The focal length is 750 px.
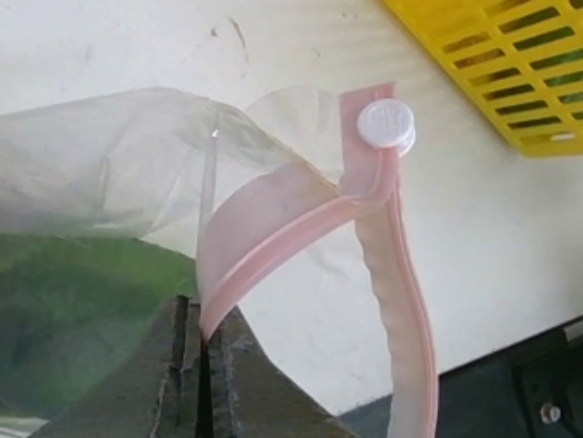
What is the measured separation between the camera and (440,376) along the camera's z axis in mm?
492

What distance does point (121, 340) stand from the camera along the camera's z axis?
27.0 centimetres

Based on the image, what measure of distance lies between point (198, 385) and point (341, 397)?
0.353 meters

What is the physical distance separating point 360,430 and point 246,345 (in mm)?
359

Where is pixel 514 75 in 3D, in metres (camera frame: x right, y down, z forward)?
(0.133, -0.088, 0.473)

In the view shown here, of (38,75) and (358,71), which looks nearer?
(38,75)

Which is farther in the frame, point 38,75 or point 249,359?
point 38,75

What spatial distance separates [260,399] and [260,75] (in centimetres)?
36.5

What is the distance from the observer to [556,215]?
1.848ft

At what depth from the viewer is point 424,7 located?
1.523 feet

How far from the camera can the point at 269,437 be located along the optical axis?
0.259ft

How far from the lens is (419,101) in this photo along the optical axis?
503 millimetres

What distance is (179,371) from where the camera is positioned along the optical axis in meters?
0.102

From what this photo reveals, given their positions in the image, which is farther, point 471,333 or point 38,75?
point 471,333

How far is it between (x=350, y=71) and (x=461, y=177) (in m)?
0.108

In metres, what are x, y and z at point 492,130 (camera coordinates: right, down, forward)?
(0.136, -0.062, 0.536)

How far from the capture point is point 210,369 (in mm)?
109
